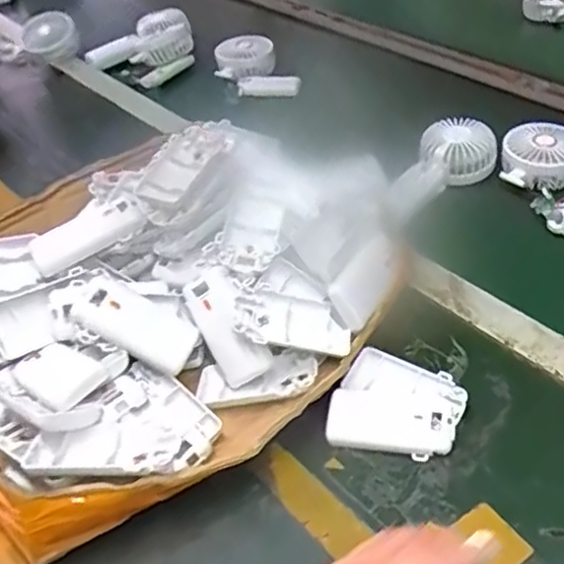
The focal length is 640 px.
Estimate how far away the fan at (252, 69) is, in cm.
96.3
